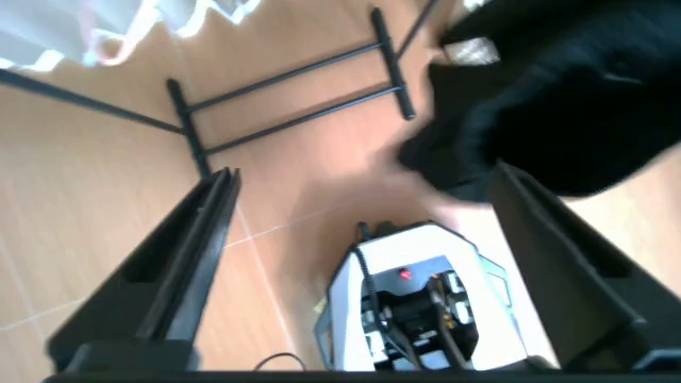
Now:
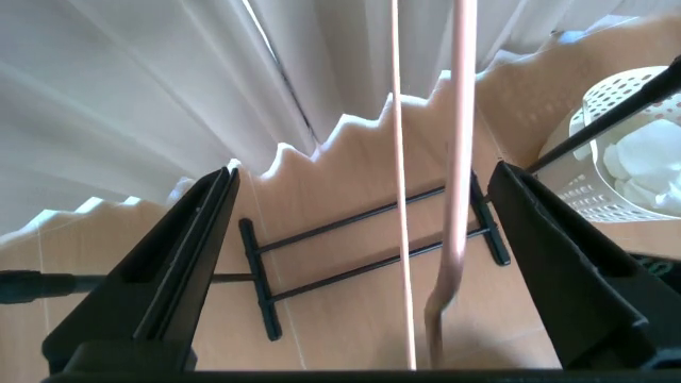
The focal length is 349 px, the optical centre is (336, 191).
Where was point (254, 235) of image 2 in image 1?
[183, 95]
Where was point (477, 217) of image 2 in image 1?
[389, 77]
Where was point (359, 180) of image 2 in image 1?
[283, 40]
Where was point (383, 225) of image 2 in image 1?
[305, 84]
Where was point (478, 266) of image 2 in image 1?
[388, 121]
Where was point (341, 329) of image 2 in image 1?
[269, 177]
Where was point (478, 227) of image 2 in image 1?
[390, 85]
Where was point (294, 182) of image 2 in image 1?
[218, 42]
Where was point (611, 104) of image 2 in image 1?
out of view
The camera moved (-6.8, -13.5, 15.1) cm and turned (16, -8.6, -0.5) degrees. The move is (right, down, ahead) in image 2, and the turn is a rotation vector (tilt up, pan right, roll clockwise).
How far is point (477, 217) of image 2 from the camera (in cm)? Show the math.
In image 1: (389, 77)
Lens distortion: small
Without the rotation = (389, 77) rotated by (-16, 8.6, 0.5) degrees = (441, 177)
Disparity in y = 177 - 217 = -40 px
Pixels from centre = 177 - 191 = -14 px
Depth = (focal length * move down - pixels from centre * move ahead) / disparity = (349 * (-13.5) - (-14) * 15.1) / (-40) = (-4711.5 - (-211.4)) / (-40) = -4500.1 / (-40) = 112.5 cm
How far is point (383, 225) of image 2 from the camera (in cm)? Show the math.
In image 1: (305, 84)
Lens distortion: small
Without the rotation = (305, 84) rotated by (-16, 8.6, 0.5) degrees = (359, 185)
Disparity in y = 185 - 225 = -40 px
Pixels from centre = 185 - 191 = -6 px
Depth = (focal length * move down - pixels from centre * move ahead) / disparity = (349 * (-13.5) - (-6) * 15.1) / (-40) = (-4711.5 - (-90.6)) / (-40) = -4620.9 / (-40) = 115.5 cm
